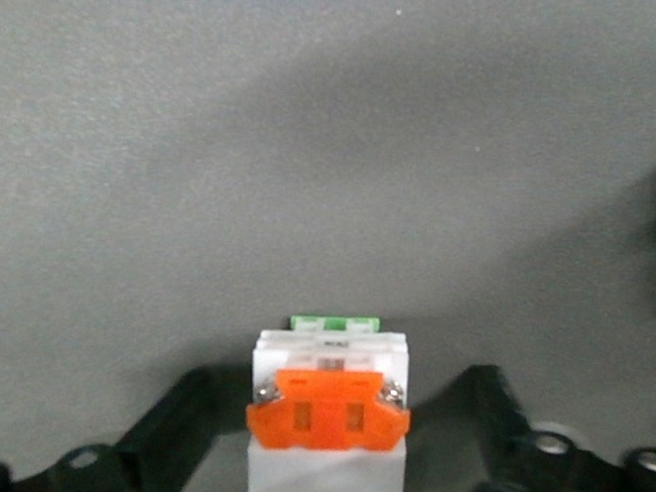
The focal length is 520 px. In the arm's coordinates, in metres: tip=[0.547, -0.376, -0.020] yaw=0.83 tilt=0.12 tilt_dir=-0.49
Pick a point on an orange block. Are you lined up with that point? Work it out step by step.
Orange block: at (328, 410)
Spot straight below the gripper: (345, 408)
Offset right in the picture ≈ -0.002 m
Offset up in the picture ≈ 0.026 m
Picture right, in the arm's axes = (cos(yaw), sin(yaw)) = (cos(0.83), sin(0.83)) = (0.675, 0.738)
Picture up, in the arm's axes = (-sin(yaw), cos(yaw)) = (-0.738, 0.675)
Move = offset right * picture right + offset up * picture up = -0.002 * (0.675, 0.738) + 0.026 * (-0.738, 0.675) = (-0.021, 0.016) m
Goal = tip + move = (0.547, -0.376) + (-0.021, 0.016) = (0.526, -0.360) m
Distance to move = sqrt((-0.021)^2 + 0.016^2) = 0.026 m
Lined up (within 0.02 m)? 0.026 >= 0.02, so no
